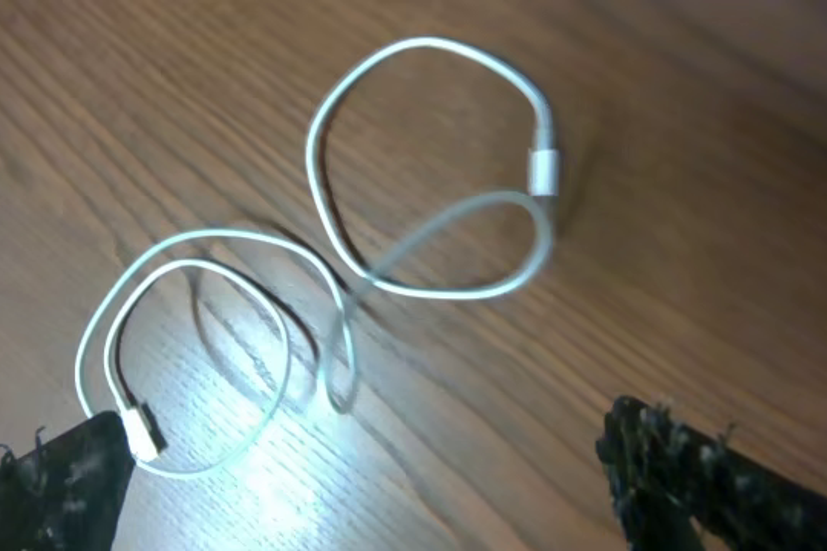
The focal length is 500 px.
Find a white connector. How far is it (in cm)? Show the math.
Location: (144, 449)
Opposite edges: (131, 407), (148, 461)
Span in pixels = √((148 − 131)² + (461 − 407)²) = 57 px
Physical span ≈ 2.9 cm
Depth = focal length × physical span / span in pixels = 500 × 2.9 / 57 = 25.4 cm
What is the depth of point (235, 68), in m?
0.220
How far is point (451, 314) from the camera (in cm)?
20.5
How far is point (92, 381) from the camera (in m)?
0.259
